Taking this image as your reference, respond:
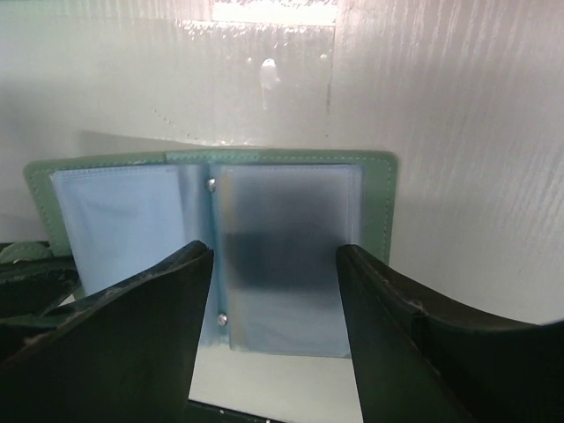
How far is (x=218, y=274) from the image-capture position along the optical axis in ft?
0.545

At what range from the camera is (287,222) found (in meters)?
0.151

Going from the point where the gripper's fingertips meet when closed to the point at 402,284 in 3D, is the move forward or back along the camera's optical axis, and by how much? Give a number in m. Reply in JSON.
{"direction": "back", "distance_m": 0.054}

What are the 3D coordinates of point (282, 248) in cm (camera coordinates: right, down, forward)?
(0.1, 1.8, 15.5)

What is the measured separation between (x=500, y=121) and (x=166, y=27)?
13.7 cm

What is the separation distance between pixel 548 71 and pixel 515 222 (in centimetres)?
5.7

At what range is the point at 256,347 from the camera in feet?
0.572

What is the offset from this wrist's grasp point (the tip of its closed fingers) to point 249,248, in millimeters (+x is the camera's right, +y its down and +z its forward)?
(-11, 0, 9)

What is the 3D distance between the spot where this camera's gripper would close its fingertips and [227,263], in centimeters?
2.6

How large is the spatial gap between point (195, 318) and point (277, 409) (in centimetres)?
12.1

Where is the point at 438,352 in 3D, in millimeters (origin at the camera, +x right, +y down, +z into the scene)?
(27, 25, 59)

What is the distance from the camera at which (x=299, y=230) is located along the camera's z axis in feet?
0.497

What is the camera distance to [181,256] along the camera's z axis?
121 mm

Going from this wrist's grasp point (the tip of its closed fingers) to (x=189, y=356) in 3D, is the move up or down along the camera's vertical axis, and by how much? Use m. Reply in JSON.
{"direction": "down", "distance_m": 0.031}

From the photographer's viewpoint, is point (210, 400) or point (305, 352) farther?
point (210, 400)

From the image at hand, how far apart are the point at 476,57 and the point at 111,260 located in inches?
6.81

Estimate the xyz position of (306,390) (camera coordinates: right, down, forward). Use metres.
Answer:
(0.015, 0.105, 0.198)

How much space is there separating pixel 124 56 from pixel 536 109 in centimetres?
16.7

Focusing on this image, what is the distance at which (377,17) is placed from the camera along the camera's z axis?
12.6 cm

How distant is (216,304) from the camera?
0.173 m

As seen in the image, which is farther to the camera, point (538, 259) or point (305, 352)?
point (305, 352)

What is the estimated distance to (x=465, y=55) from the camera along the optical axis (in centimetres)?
12.4

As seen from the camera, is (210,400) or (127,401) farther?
(210,400)

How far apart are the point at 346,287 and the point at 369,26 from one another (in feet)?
0.326

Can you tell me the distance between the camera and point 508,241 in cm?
14.4

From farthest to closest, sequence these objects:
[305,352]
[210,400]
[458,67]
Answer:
1. [210,400]
2. [305,352]
3. [458,67]

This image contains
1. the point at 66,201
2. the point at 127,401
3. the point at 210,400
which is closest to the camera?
the point at 127,401
